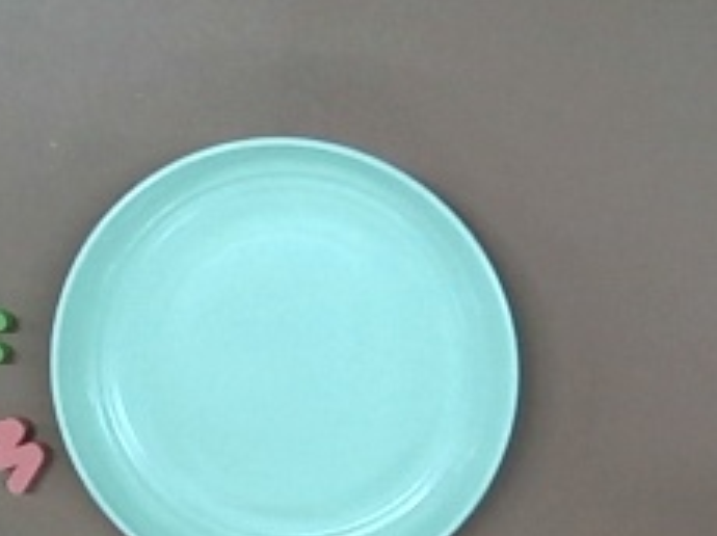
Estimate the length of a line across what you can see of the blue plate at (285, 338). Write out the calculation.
True size ≈ 19.7 cm
Opposite edges: (54, 367), (515, 367)
Apparent size = 515 - 54 = 461 px
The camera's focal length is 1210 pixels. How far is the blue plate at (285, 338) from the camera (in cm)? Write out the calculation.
Distance from the camera = focal length × true size / apparent size = 1210 × 19.7 / 461 = 51.7 cm
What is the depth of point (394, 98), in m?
0.512
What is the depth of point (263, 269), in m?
0.522
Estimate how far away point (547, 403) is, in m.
0.532
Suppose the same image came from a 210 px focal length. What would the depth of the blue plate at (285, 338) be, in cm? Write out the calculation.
Distance from the camera = focal length × true size / apparent size = 210 × 19.7 / 461 = 9.0 cm
